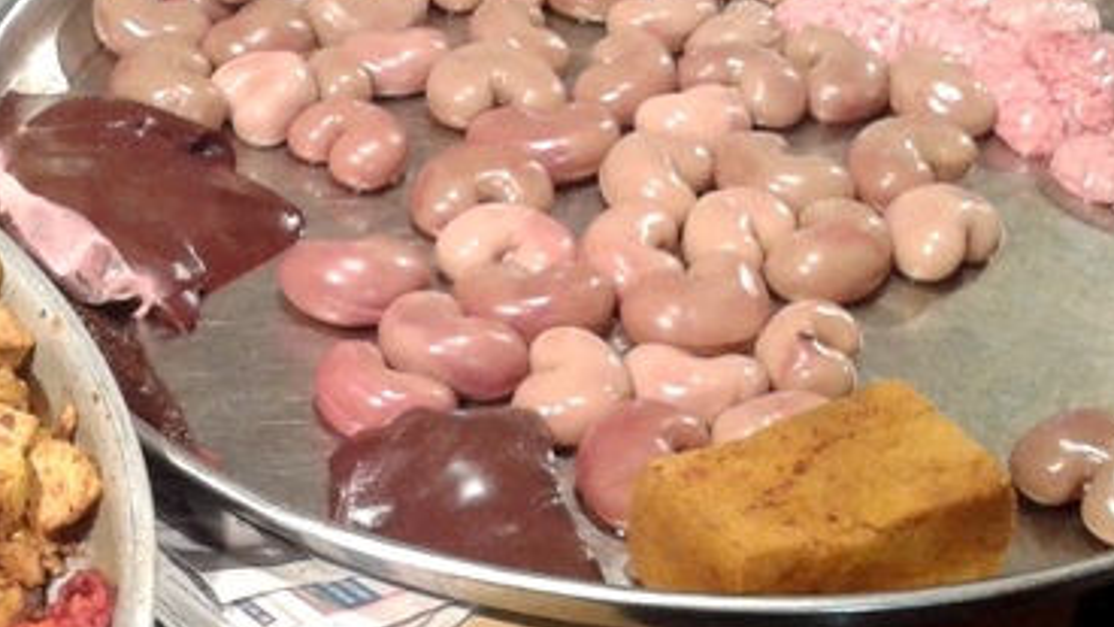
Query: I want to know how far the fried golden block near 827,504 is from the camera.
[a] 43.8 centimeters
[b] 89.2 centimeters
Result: [b] 89.2 centimeters
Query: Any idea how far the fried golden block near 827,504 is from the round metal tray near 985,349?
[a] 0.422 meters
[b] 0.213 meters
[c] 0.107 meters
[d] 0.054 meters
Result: [b] 0.213 meters
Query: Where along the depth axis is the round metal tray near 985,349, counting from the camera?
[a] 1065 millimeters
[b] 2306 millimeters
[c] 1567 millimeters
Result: [a] 1065 millimeters
